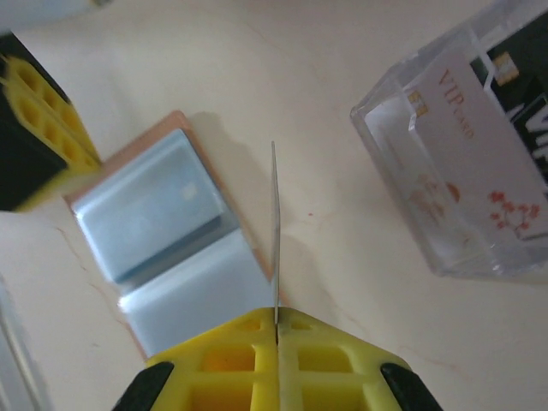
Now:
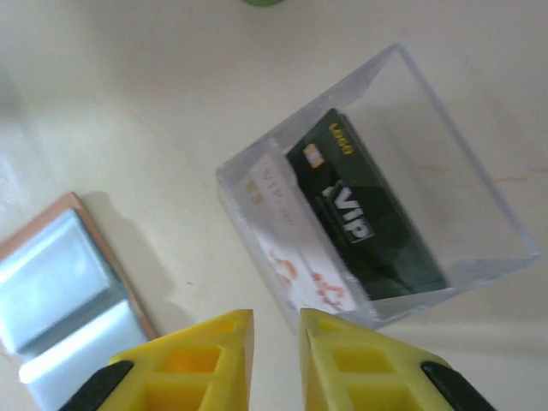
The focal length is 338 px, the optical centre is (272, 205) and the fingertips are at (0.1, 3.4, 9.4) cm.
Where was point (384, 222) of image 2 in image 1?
out of view
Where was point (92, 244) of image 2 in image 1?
[202, 168]
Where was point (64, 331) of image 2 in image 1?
[169, 262]
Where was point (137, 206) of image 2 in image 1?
[251, 129]
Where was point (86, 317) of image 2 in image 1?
[193, 247]
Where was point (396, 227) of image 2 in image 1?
out of view
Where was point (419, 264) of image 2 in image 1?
out of view
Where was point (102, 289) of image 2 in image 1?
[214, 216]
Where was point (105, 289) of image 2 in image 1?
[217, 217]
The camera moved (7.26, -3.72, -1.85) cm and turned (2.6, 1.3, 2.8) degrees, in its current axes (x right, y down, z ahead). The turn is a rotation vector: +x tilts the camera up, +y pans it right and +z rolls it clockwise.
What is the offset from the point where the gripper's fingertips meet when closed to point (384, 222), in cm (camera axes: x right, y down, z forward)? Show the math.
Match in image 1: out of view, so can't triangulate
Estimated depth: about 14.6 cm
Right of the camera = (x - centre x) * depth / focal length = (384 - 272) * 14.6 / 338 = 4.8 cm
Down from the camera = (y - centre y) * depth / focal length = (222 - 205) * 14.6 / 338 = 0.7 cm
Offset = (right, down, depth) - fingertips = (4.8, 0.7, 14.6) - (0.1, 3.4, 9.4) = (4.7, -2.7, 5.2) cm
Between the fingers? no
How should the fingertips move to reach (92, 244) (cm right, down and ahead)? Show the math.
Match in image 1: (202, 168)
Lens distortion: small
With the camera's turn undone = (202, 168) rotated by (-2.6, -1.3, -2.8) degrees = (193, 187)
Shift in x = 193 - 92 = 101 px
Pixels from centre = 193 - 272 = -79 px
Depth = (focal length * move right - pixels from centre * move ahead) / shift = (338 * 7.26 - (-79) * (-1.85)) / 101 = (2453.88 - 146.15) / 101 = 2307.73 / 101 = 22.8 cm
Right of the camera: about -12.3 cm
Down from the camera: about 2.7 cm
Offset = (right, down, depth) - fingertips = (-12.3, 2.7, 22.8) - (0.1, 3.4, 9.4) = (-12.4, -0.7, 13.4) cm
Between the fingers? no
